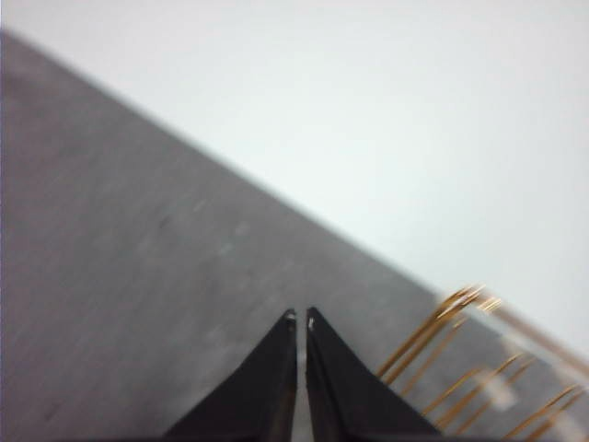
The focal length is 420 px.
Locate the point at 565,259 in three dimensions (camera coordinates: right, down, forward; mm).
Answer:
(524, 75, 835)

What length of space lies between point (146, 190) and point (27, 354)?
27.5 cm

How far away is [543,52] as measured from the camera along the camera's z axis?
0.674m

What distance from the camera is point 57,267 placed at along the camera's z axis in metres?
0.330

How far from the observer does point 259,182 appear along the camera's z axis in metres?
0.762

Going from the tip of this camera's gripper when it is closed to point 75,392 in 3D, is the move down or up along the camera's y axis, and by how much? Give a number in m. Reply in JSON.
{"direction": "down", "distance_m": 0.076}

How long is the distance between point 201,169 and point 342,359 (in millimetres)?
595

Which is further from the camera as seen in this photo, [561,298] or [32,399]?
[561,298]

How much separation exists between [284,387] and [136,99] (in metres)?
0.712

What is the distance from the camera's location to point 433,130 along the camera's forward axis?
72.7cm

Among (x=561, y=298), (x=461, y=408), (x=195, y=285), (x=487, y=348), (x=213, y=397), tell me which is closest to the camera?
(x=213, y=397)

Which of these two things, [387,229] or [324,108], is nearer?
[324,108]

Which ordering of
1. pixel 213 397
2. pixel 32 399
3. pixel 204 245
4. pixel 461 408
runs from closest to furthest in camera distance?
pixel 213 397, pixel 32 399, pixel 204 245, pixel 461 408

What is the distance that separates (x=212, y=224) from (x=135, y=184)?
101 millimetres

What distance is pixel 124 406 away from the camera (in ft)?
0.889

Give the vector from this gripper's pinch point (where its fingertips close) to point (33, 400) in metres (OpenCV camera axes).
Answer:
(-0.155, 0.073, 0.118)

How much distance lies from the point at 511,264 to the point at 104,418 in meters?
0.795

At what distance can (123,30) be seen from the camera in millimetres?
673

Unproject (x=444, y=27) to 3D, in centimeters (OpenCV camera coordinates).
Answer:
(22.6, -30.7, 66.2)

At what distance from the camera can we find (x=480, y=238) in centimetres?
81.6

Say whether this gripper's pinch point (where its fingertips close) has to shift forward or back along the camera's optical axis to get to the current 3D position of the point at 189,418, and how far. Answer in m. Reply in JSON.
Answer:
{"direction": "back", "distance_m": 0.050}

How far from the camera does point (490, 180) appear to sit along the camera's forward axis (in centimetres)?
76.8

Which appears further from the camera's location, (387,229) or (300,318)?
(387,229)

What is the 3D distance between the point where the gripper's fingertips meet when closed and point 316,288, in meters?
0.443

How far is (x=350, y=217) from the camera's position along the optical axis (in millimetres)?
796

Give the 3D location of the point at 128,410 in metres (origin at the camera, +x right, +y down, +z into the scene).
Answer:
(-0.111, 0.121, 0.270)

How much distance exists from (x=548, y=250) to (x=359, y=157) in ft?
1.400
